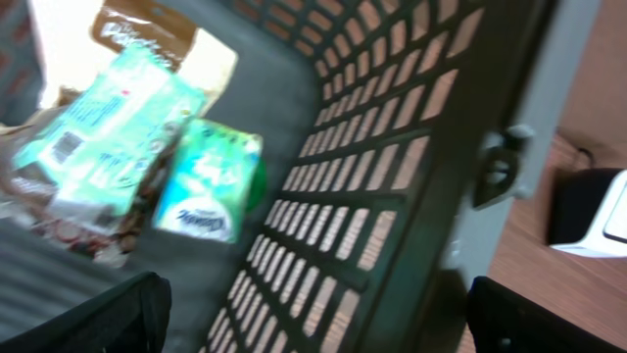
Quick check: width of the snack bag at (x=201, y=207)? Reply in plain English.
The estimated width of the snack bag at (x=201, y=207) is 5.0 centimetres.
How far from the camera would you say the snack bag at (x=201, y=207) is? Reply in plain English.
As far as I can tell, the snack bag at (x=201, y=207) is 20.1 centimetres from the camera.
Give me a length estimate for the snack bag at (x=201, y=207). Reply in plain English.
The longest side of the snack bag at (x=201, y=207) is approximately 7.4 centimetres.
